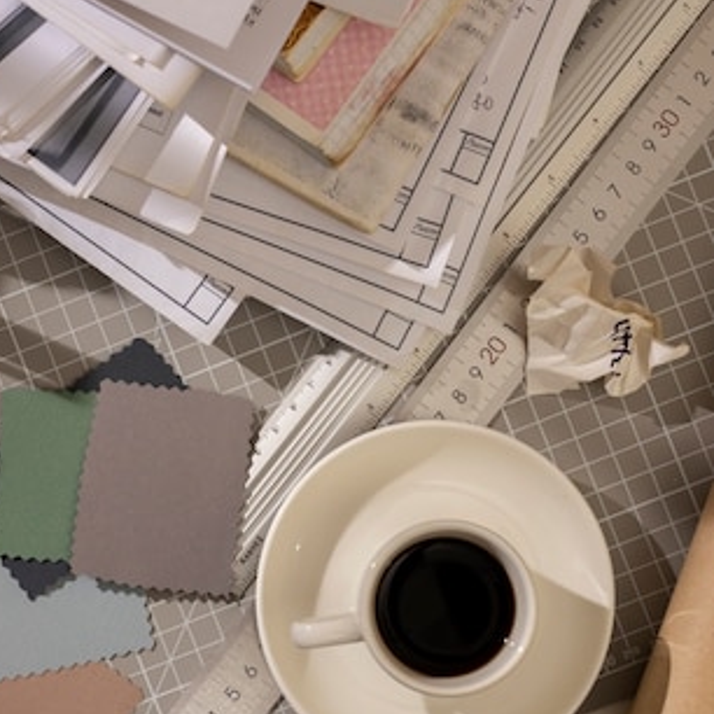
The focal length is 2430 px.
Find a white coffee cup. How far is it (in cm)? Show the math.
Location: (437, 610)
Edges: (292, 631), (533, 596)
Size in the image = √((533 − 292)² + (631 − 596)²) = 244 px
Real size ≈ 7.7 cm
Distance from the camera = focal length × real size ÷ size in the image = 2430 × 7.7 ÷ 244 = 76.7 cm
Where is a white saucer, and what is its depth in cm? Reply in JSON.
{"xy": [407, 500], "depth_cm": 80.0}
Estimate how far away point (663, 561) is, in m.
0.831
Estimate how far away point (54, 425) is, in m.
0.829
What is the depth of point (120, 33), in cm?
71.7
